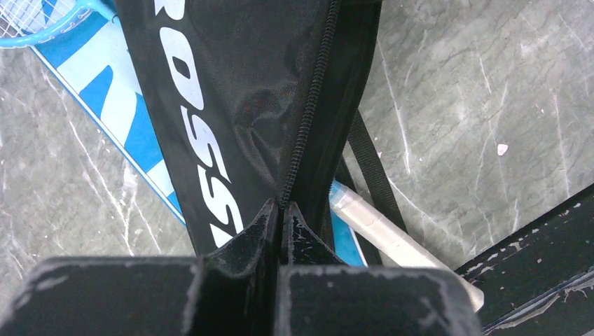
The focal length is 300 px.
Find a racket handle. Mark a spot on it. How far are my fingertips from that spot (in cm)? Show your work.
Where the fingertips would meet: at (283, 205), depth ≈ 14.9 cm
Racket handle: at (359, 215), depth ≈ 25.1 cm
Ahead = object depth - fingertip depth = 25.1 - 14.9 = 10.2 cm
Right of the fingertips ≈ 5.9 cm
Down from the fingertips ≈ 2.0 cm
Straight-line distance = √(ahead² + right² + down²) = √(10.2² + 5.9² + 2.0²) = 12.0 cm
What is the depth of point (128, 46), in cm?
24.8
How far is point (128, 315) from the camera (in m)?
0.031
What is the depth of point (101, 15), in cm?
24.9
